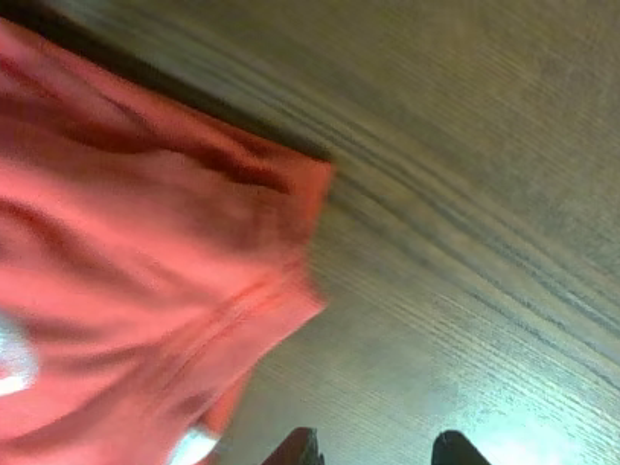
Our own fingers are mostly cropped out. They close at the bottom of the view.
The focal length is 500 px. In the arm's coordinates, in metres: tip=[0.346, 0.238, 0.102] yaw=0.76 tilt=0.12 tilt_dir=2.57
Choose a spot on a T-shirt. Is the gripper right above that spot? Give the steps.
T-shirt: pixel (102, 218)
Where the gripper would land: (384, 269)
Offset right in the image ≈ -0.108 m
Offset up in the image ≈ 0.023 m
Image right, in the arm's axes = (cos(yaw), sin(yaw)) = (cos(0.76), sin(0.76)) = (0.725, 0.689)
Image up, in the arm's axes = (-sin(yaw), cos(yaw)) = (-0.689, 0.725)
Move = offset right × image right + offset up × image up = -0.108 × (0.725, 0.689) + 0.023 × (-0.689, 0.725) = (-0.094, -0.058) m
New position = tip + move = (0.346, 0.238) + (-0.094, -0.058) = (0.252, 0.180) m
Length of the move = √((-0.094)² + (-0.058)²) = 0.110 m
Lined up (within 0.02 m)? 0.110 ≥ 0.02, so no
